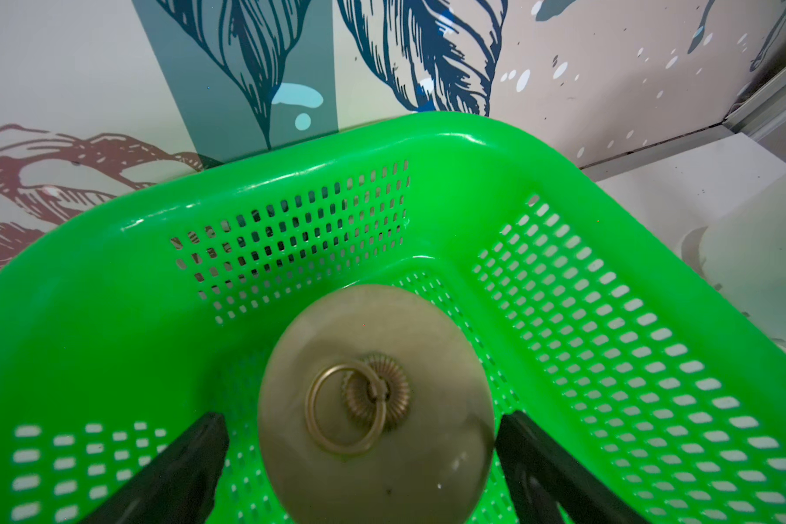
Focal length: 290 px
Input: How far sideways must you move the gripper to be aligned with the bright green basket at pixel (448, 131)? Round it. Say it as you would aloud.
Output: Right by two inches
Input: How far forward is the bright green basket, measured from the fingertips along where the gripper points? Round it. Say it as you would aloud.
Output: Five inches
Input: In camera terms, does the TCP go up or down to point at the tea canister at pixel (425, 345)?
Output: Up
